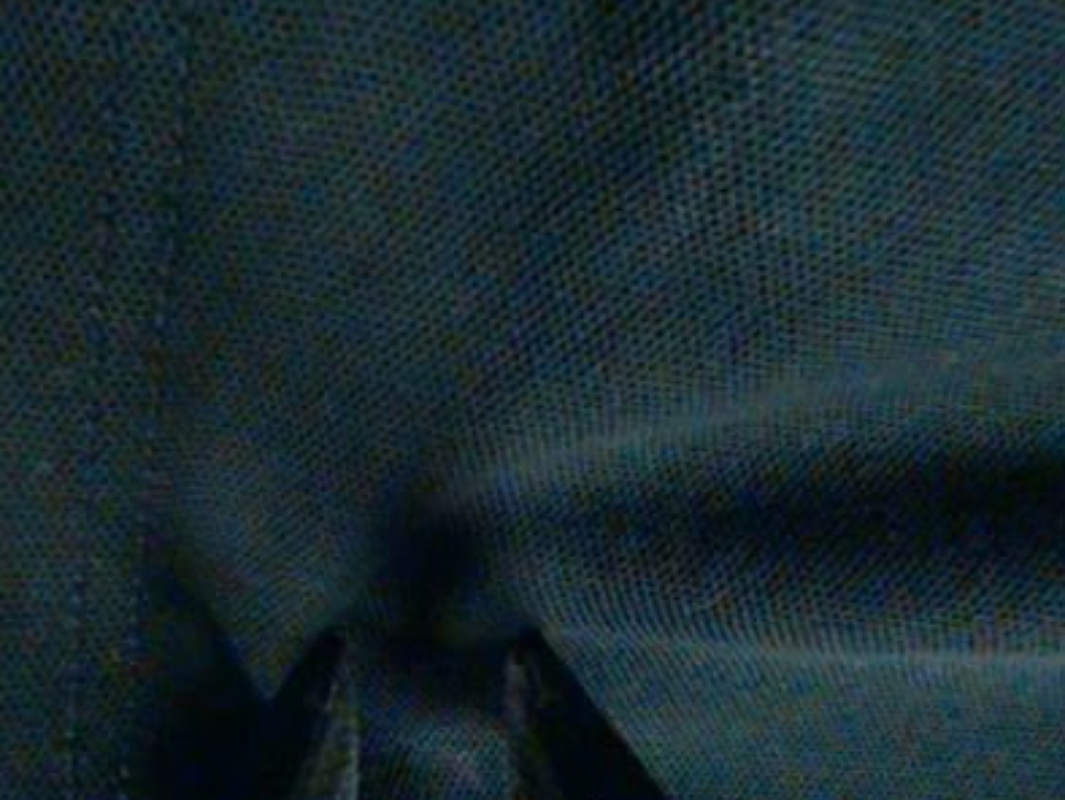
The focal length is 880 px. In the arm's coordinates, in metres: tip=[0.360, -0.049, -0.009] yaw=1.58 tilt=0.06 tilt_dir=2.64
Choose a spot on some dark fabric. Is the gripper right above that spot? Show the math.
Dark fabric: pixel (614, 268)
Spot straight below the gripper: (427, 685)
Offset right in the image ≈ 0.016 m
Offset up in the image ≈ 0.047 m
Image right, in the arm's axes = (cos(yaw), sin(yaw)) = (cos(1.58), sin(1.58)) = (-0.009, 1.000)
Image up, in the arm's axes = (-sin(yaw), cos(yaw)) = (-1.000, -0.009)
Move = offset right × image right + offset up × image up = 0.016 × (-0.009, 1.000) + 0.047 × (-1.000, -0.009) = (-0.047, 0.016) m
Target = tip + move = (0.360, -0.049) + (-0.047, 0.016) = (0.313, -0.033) m
Distance to move = √((-0.047)² + 0.016²) = 0.050 m
Lined up (within 0.02 m)? 0.050 ≥ 0.02, so no
